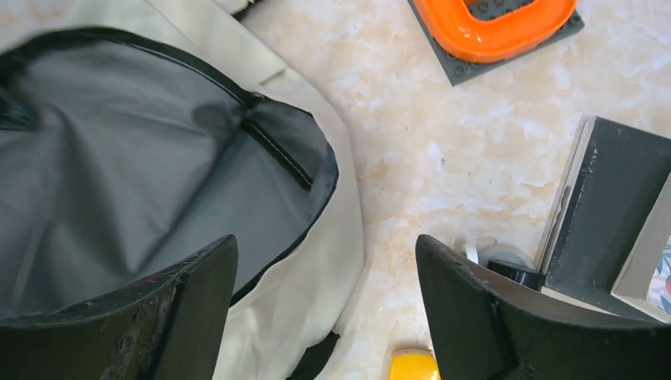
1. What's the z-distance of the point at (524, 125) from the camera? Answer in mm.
308 mm.
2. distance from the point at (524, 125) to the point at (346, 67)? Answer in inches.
6.8 in.
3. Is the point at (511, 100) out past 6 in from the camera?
Yes.
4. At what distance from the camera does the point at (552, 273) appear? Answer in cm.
27.7 cm.
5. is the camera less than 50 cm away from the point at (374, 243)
Yes.
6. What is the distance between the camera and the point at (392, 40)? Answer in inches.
13.1 in.
